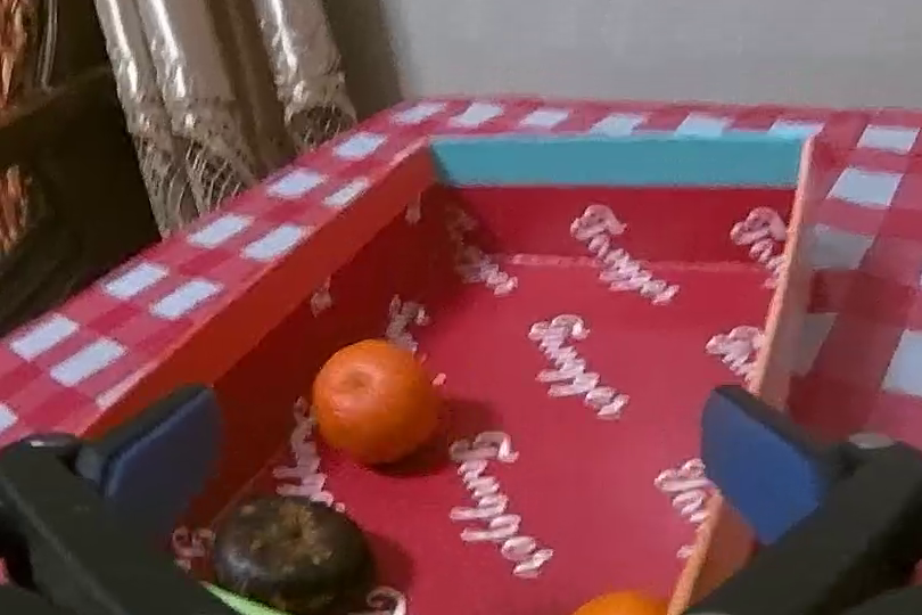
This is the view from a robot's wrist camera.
breadth of the orange tangerine: 41 mm
the orange tangerine z distance from camera: 249 mm
nearer to lens (the red cardboard box / the dark round fruit): The dark round fruit
